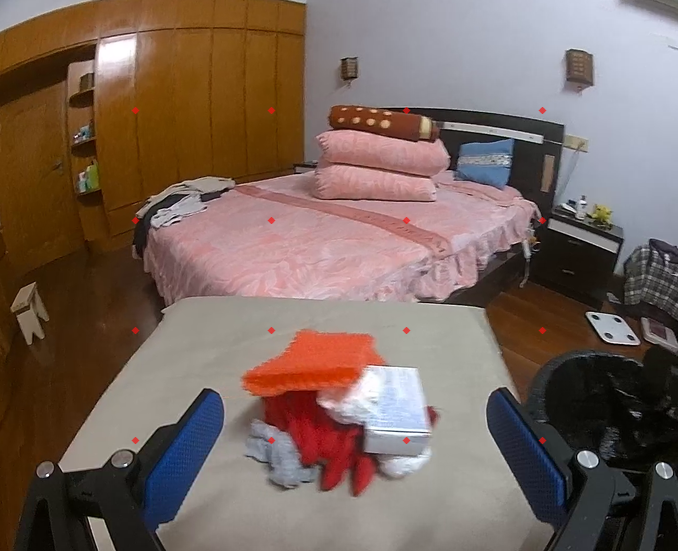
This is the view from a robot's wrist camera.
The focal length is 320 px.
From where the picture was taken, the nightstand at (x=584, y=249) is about 1.42 m away.
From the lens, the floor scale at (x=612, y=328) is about 1.24 m away.
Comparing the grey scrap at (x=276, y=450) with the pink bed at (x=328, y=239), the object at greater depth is the pink bed.
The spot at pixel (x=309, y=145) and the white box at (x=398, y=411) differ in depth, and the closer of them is the white box at (x=398, y=411).
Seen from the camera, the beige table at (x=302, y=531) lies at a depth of 0.21 m.
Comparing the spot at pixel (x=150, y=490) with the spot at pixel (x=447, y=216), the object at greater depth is the spot at pixel (x=447, y=216).
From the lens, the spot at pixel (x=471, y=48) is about 1.85 m away.
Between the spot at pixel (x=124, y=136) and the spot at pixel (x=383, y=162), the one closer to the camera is the spot at pixel (x=383, y=162).
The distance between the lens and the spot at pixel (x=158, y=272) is 1.37 m.
